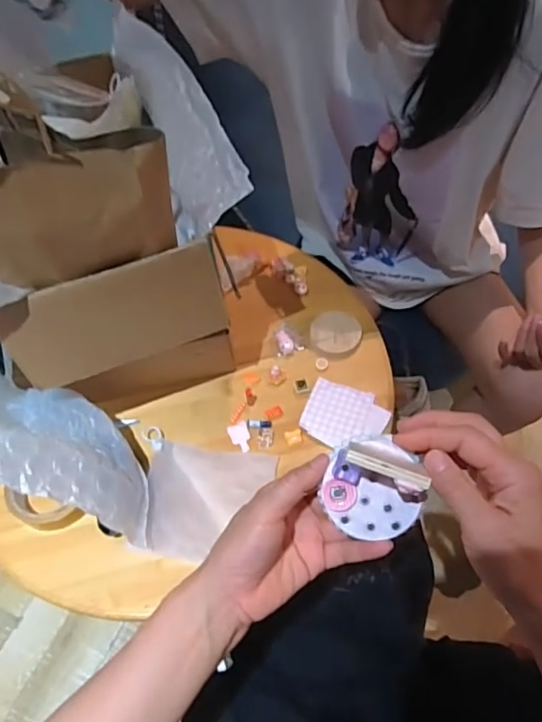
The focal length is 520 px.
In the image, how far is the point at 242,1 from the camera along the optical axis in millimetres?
706

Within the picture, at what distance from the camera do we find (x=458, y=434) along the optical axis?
1.113ft

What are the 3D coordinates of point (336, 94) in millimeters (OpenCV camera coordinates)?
(93, -349, 738)

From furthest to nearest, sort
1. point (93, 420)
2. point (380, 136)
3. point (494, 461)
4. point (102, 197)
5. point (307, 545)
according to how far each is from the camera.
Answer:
point (380, 136) > point (93, 420) > point (102, 197) > point (307, 545) > point (494, 461)

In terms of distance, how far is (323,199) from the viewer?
2.786 ft

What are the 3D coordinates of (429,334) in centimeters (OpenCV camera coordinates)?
(32.1, -4.4, 102.7)

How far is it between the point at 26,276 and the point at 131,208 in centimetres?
11.5

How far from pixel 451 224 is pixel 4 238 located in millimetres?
593

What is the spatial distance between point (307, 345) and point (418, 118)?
12.39 inches

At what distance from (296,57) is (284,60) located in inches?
0.63

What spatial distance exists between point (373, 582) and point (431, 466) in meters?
0.244

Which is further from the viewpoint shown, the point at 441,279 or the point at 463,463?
the point at 441,279

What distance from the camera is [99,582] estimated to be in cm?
56.0

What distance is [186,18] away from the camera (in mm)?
734

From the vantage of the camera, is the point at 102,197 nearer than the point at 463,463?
No

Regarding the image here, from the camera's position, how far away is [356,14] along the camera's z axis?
0.682 metres

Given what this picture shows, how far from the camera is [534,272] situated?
2.494 ft

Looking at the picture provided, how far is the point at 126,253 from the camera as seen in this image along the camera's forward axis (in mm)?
492

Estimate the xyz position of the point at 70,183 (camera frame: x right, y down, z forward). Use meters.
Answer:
(-0.150, -0.132, 0.429)

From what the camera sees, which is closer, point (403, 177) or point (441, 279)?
point (403, 177)

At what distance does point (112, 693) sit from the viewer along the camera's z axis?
32.2 centimetres

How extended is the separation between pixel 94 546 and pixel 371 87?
670 mm

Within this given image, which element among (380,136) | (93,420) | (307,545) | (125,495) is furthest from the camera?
(380,136)
